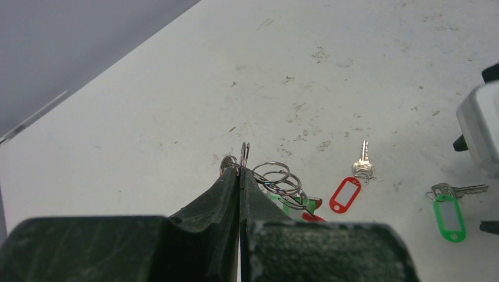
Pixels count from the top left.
Would shifting the green-tagged key located at (446,205) to the right, in the camera's view, reduce its clearance from the red key tag located at (349,189)?
[A] yes
[B] no
Answer: [B] no
Seen by the camera, which item is not farther left, the green-tagged key located at (446,205) or the red key tag located at (349,189)?
[A] the red key tag
[B] the green-tagged key
Answer: [B] the green-tagged key
